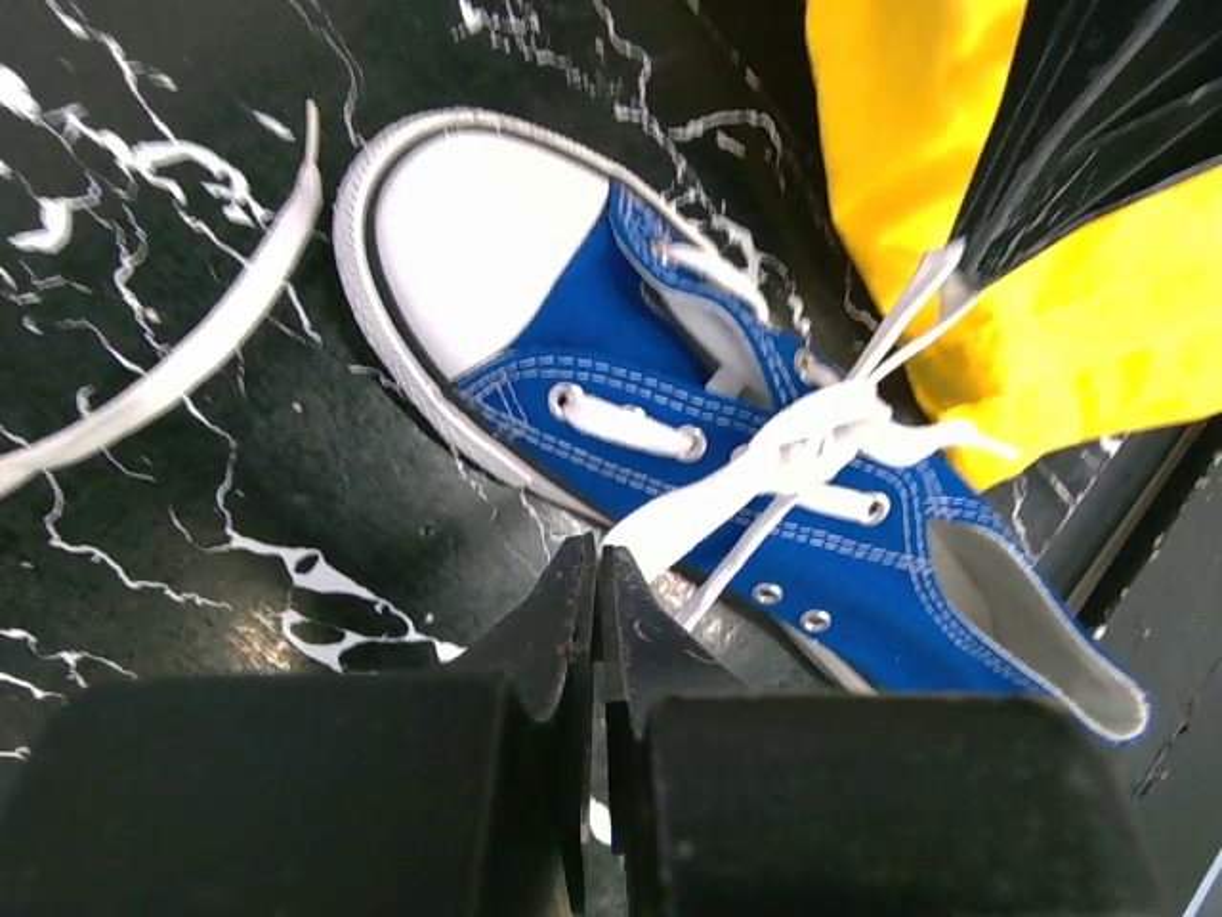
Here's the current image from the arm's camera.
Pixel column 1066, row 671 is 0.066 m above the tabletop.
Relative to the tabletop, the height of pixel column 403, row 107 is 0.000 m.
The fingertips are 0.082 m off the tabletop.
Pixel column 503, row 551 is 0.000 m above the tabletop.
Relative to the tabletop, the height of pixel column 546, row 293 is 0.044 m.
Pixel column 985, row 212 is 0.082 m above the tabletop.
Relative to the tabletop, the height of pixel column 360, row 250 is 0.035 m.
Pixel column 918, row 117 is 0.026 m above the tabletop.
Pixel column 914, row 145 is 0.024 m above the tabletop.
